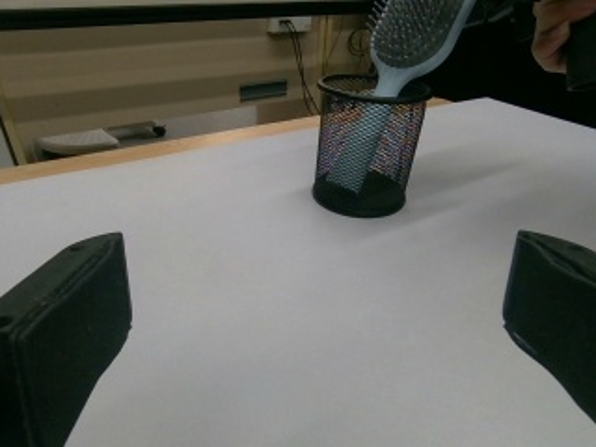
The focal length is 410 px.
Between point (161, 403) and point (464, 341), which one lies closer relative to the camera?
point (161, 403)

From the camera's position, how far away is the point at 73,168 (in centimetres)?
44.7

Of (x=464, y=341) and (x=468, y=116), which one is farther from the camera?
(x=468, y=116)

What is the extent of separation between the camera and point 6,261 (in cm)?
26.8

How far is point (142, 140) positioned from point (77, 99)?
0.73 m

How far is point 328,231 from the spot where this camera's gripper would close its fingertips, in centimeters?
20.7

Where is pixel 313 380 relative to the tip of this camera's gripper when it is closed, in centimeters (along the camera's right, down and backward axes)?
(0.5, 7.1, -8.8)

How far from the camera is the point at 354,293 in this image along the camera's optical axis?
25.9cm

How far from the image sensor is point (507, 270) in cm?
28.6

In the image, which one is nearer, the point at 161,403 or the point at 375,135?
the point at 161,403

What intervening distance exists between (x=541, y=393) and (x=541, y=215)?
19.8cm

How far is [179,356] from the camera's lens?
21.0 centimetres

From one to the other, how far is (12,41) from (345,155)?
49.03 inches

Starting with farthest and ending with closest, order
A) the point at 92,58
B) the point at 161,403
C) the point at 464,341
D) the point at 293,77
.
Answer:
the point at 293,77 > the point at 92,58 > the point at 464,341 > the point at 161,403

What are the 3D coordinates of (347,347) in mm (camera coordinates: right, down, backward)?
(26, 67, -222)

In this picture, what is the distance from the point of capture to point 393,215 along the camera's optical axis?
1.136 feet

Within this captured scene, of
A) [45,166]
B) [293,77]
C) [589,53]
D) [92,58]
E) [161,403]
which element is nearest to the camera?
[161,403]

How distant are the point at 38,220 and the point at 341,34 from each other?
156.6 cm

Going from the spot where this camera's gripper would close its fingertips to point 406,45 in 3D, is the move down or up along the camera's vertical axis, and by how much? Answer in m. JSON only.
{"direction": "up", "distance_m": 0.144}

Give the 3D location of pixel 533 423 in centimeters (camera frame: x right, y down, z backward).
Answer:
(10.7, 9.1, -19.0)

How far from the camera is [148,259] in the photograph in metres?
0.28

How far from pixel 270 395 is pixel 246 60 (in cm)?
149.2

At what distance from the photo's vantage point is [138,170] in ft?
1.31

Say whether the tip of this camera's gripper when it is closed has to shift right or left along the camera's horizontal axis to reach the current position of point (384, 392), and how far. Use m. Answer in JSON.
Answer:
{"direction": "right", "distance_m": 0.040}

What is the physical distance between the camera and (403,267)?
285 mm

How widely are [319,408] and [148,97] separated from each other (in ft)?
4.65

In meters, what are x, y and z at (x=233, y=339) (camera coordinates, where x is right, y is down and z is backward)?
(-0.036, 0.064, -0.221)
